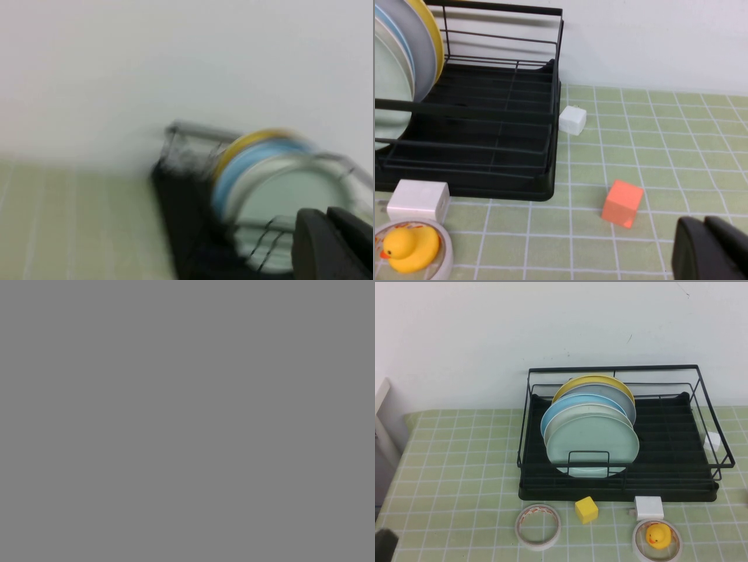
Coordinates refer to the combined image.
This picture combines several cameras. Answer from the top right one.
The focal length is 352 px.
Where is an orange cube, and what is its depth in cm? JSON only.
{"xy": [622, 203], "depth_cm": 41.6}
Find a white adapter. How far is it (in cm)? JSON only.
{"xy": [419, 200], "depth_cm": 40.6}
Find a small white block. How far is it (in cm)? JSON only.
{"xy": [572, 120], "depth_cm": 54.9}
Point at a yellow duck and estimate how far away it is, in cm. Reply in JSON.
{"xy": [410, 247], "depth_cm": 35.4}
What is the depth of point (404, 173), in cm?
43.0
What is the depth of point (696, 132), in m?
0.598
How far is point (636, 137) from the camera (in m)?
0.573
